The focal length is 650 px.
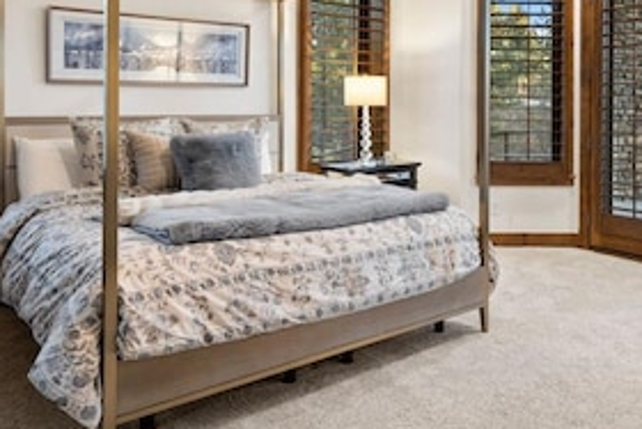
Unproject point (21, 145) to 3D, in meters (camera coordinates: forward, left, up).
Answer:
(3.76, 1.68, 0.41)

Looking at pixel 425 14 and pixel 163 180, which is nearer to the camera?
pixel 163 180

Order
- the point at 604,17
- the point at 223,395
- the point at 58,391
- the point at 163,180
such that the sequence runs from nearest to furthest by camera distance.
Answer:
the point at 58,391, the point at 223,395, the point at 163,180, the point at 604,17

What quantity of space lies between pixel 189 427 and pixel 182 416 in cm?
10

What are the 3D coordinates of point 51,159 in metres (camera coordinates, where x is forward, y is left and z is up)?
(3.78, 1.52, 0.34)

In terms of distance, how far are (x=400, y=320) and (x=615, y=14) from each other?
3.28 m

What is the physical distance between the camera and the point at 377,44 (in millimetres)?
5503

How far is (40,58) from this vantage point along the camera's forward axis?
397 cm

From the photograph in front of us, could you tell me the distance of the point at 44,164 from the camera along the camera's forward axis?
3.75 m

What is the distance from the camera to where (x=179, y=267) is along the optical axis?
2.39 meters

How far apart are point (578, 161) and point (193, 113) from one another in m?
3.04

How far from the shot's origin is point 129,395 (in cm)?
233

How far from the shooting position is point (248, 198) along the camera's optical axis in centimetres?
332

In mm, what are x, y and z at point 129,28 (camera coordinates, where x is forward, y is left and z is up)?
(4210, 1250, 1235)

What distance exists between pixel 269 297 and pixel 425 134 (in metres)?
3.30

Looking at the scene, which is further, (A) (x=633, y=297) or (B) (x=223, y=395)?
(A) (x=633, y=297)

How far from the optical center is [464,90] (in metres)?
5.20

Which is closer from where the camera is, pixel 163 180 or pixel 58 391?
pixel 58 391

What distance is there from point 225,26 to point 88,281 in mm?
2832

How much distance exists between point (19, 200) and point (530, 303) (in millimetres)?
2979

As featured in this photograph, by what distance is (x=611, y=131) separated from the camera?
494cm

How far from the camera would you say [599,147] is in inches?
198

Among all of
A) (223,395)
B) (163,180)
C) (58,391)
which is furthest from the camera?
(163,180)
